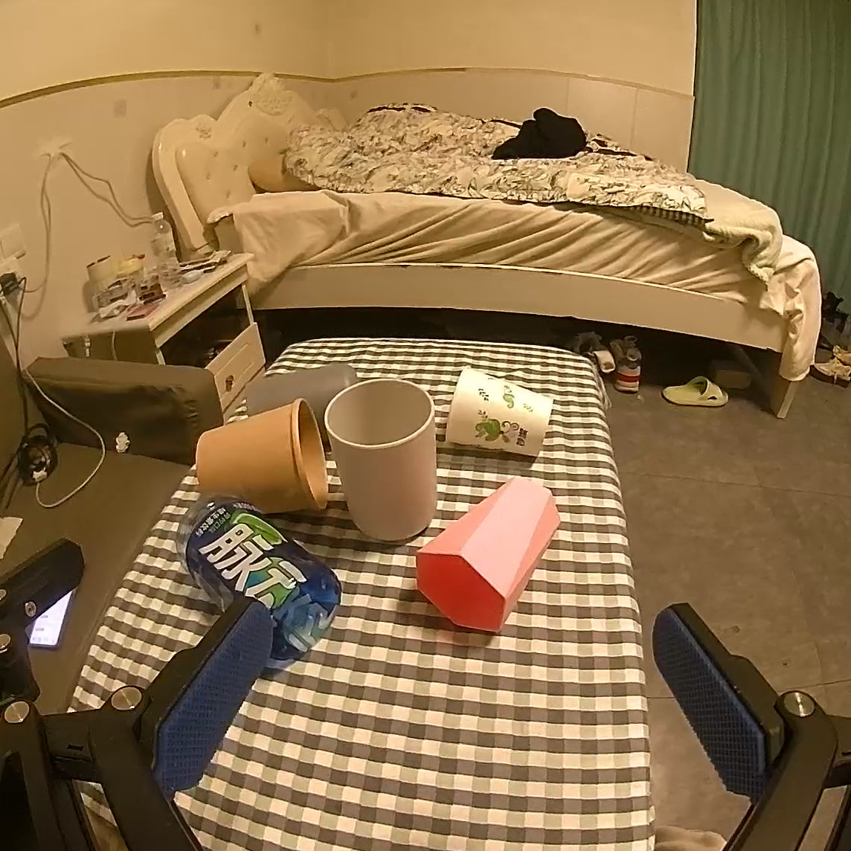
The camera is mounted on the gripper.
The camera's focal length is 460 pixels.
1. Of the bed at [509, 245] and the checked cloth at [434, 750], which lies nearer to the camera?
checked cloth
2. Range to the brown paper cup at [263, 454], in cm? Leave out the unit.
30.4
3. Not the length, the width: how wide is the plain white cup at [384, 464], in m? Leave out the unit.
0.066
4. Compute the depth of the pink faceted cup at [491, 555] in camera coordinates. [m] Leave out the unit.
0.257
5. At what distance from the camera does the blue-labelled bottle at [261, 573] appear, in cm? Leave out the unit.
23.8
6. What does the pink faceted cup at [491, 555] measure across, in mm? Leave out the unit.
57
